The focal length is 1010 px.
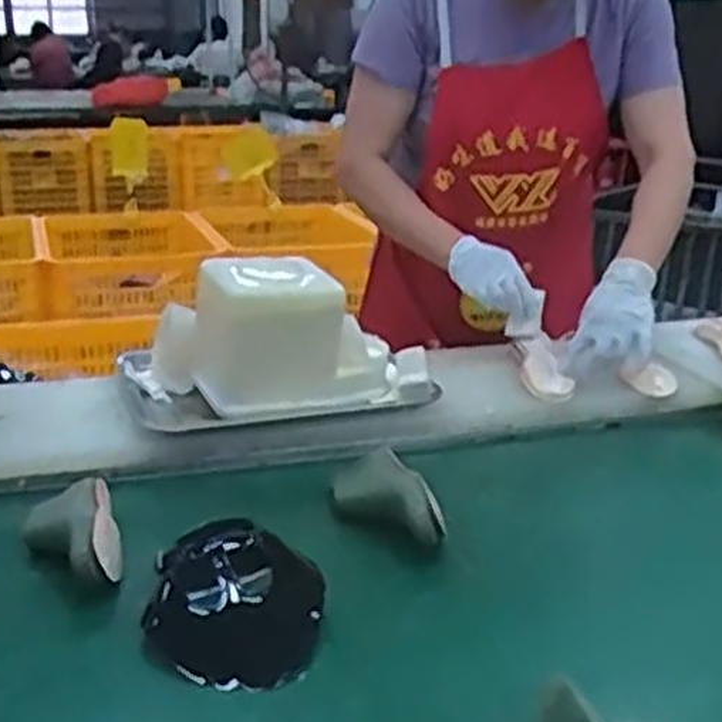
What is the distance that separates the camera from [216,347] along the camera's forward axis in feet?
4.141

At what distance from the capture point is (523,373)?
54.04 inches

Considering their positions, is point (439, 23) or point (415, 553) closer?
point (415, 553)

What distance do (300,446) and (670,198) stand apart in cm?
63.7

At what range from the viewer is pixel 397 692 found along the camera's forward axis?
31.02 inches

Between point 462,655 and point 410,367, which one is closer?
point 462,655

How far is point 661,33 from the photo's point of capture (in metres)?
1.504

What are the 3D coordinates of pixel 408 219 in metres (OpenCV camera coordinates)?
(0.066, -0.197, 1.472)

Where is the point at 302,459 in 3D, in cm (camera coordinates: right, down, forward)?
(-7.3, 12.3, 124.6)

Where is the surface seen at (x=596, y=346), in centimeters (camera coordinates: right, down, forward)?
(30.3, -1.7, 133.6)

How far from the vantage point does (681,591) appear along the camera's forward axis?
1002mm

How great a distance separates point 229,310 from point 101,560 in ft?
1.294

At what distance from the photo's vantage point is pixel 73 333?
179.8 centimetres

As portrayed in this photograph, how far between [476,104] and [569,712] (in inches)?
38.87

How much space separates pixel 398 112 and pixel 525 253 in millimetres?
278

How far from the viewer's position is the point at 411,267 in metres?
1.666

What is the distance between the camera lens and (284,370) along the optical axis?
1.270m

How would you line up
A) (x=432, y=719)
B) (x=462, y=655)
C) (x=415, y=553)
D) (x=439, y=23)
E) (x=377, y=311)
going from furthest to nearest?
(x=377, y=311) > (x=439, y=23) > (x=415, y=553) > (x=462, y=655) > (x=432, y=719)

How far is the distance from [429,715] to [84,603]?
1.157ft

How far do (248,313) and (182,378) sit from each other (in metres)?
0.150

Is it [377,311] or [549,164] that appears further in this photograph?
[377,311]

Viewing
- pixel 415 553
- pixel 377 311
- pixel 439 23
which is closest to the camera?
pixel 415 553

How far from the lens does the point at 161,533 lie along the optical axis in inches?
43.13
